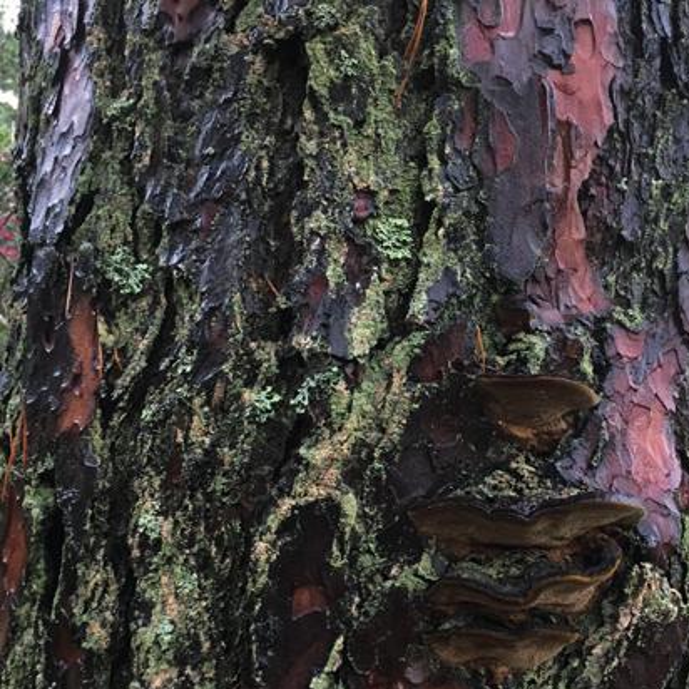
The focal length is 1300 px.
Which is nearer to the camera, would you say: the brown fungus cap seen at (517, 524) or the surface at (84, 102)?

Should be the brown fungus cap seen at (517, 524).

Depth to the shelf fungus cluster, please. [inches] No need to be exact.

34 inches or so.

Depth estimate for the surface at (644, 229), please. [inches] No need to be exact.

Its depth is about 38 inches.

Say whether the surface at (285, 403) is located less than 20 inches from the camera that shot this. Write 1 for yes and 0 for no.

0

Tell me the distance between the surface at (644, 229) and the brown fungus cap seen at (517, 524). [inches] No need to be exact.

My estimate is 11 inches.

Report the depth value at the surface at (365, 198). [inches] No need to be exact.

I'd estimate 37 inches.

